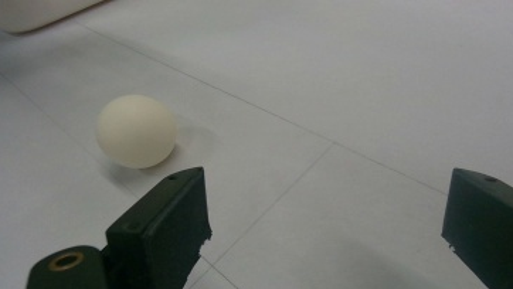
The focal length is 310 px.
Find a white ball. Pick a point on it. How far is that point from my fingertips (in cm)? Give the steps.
Where the fingertips would meet: pixel (321, 187), depth ≈ 11.2 cm
White ball: pixel (135, 121), depth ≈ 15.5 cm
Forward = object depth - fingertip depth = 15.5 - 11.2 = 4.3 cm
Right of the fingertips ≈ -9.1 cm
Down from the fingertips ≈ -3.1 cm
Distance = √(forward² + right² + down²) = √(4.3² + (-9.1)² + (-3.1)²) = 10.5 cm
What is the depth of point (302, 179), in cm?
16.2
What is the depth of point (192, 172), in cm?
9.4
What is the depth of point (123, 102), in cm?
15.7
